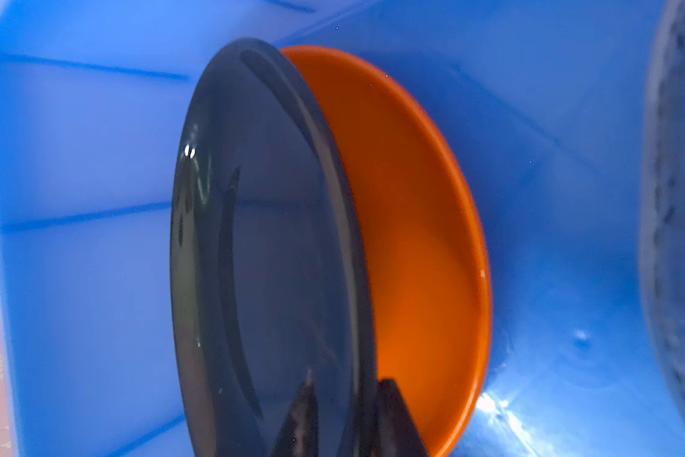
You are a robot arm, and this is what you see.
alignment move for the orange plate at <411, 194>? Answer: right by 2.2 centimeters, up by 2.4 centimeters
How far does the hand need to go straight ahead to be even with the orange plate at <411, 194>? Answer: roughly 4.7 centimeters
